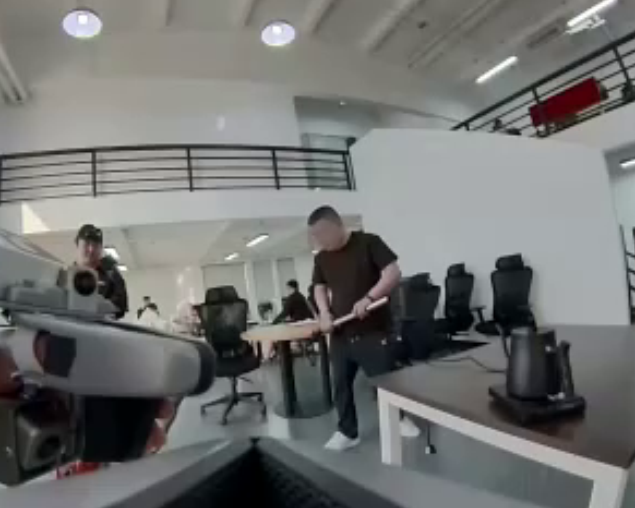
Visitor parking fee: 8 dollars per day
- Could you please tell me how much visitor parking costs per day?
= 8 dollars
- How much distance separates the camera from pixel (99, 75) in m? Just the number.
= 4.00
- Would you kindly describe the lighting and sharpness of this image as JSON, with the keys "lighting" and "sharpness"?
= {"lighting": "bright", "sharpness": "slightly soft"}
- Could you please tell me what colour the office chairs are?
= The office chairs are black.
- For my depth test, please say which of pixel (540, 238) and the kettle @ (537, 367) is the farther object.
= pixel (540, 238)
- is pixel (559, 312) closer than 1.7 m to the camera
= no
- what depth is pixel (112, 16) at
Report lengths in m. Just the number.
= 3.85
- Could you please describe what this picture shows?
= A bright, high-ceilinged office with a mezzanine railing, where a man in a dark T-shirt holds a long stick near a round table, with office chairs, other people and robotic equipment also in view.
